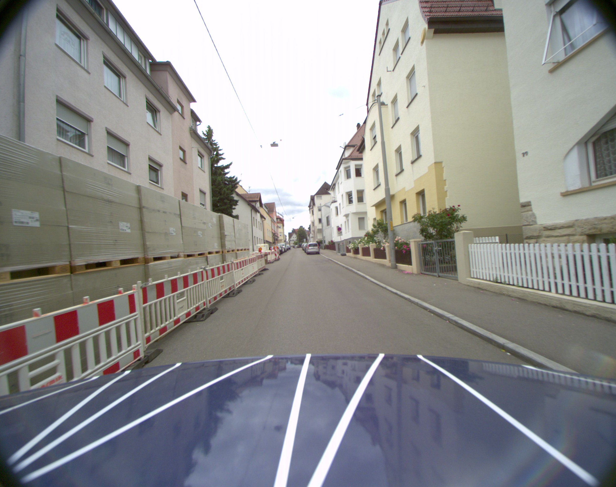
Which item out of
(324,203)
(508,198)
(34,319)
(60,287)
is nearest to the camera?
(34,319)

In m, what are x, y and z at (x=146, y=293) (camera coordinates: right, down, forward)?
(-2.78, 0.82, 3.70)

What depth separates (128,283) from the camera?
3354mm

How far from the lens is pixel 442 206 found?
10075 mm

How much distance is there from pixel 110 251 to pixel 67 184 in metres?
0.96

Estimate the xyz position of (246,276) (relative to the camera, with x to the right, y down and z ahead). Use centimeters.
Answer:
(-260, 126, 901)

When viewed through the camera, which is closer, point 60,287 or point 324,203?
point 60,287

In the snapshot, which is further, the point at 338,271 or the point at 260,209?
the point at 260,209

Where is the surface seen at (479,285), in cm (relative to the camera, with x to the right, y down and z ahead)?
(447, 105, 568)

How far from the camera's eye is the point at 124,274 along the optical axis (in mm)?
3667

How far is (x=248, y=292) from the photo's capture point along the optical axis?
25.4 feet

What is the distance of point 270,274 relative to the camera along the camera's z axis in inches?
478

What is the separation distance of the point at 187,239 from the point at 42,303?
310 centimetres

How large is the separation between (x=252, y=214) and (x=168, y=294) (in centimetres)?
2832

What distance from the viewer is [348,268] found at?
41.2 feet

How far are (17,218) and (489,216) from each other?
13.9m

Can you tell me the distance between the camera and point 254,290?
26.3 ft

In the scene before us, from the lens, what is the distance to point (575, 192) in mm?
5070

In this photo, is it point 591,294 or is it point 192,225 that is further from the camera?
point 192,225

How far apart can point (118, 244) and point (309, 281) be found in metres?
6.98

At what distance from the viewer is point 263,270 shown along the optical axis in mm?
13135

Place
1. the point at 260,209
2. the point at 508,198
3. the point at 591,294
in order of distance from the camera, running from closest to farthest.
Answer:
the point at 591,294 → the point at 508,198 → the point at 260,209

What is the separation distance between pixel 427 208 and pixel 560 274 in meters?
7.60
